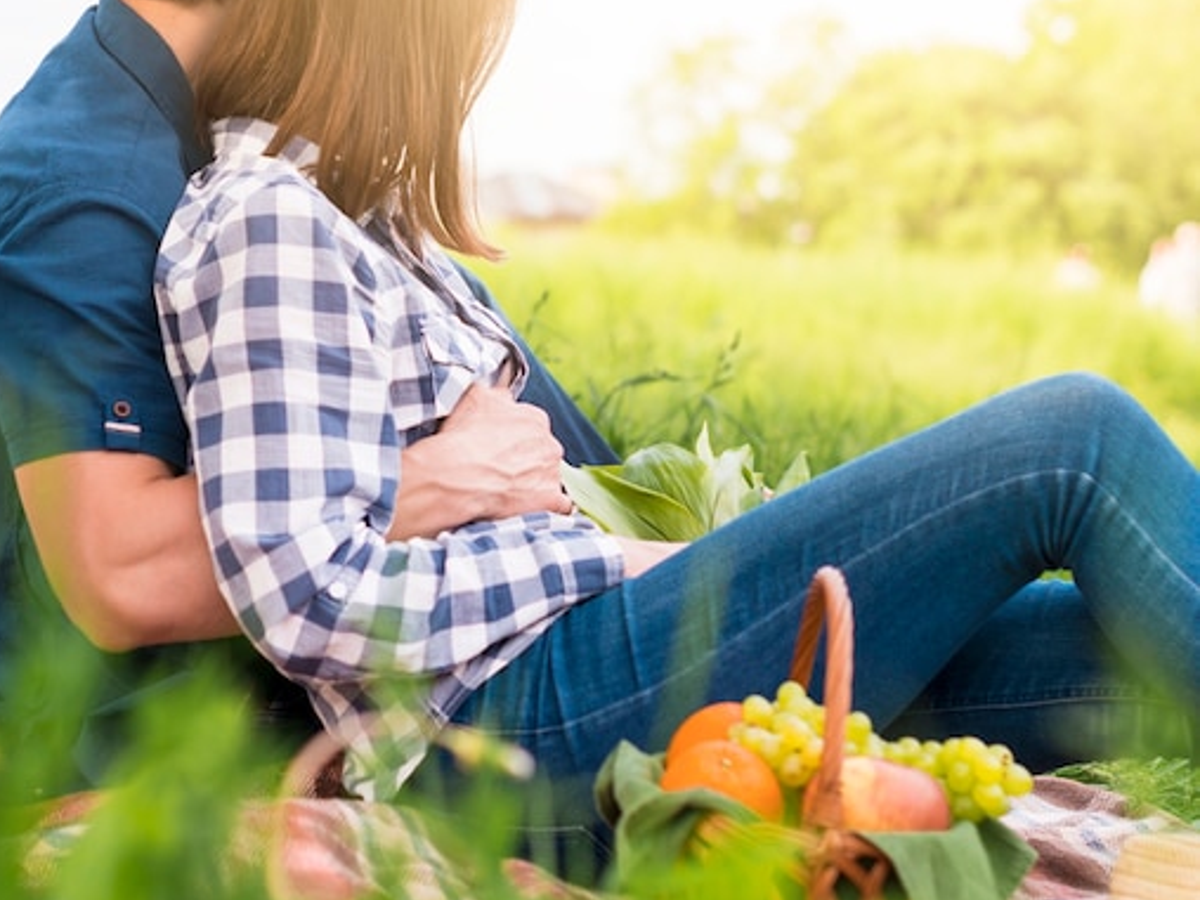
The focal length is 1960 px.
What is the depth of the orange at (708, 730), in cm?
187.9
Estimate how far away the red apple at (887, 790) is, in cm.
176.1
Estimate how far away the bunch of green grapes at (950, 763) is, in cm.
181.3
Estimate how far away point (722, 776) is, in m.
1.757
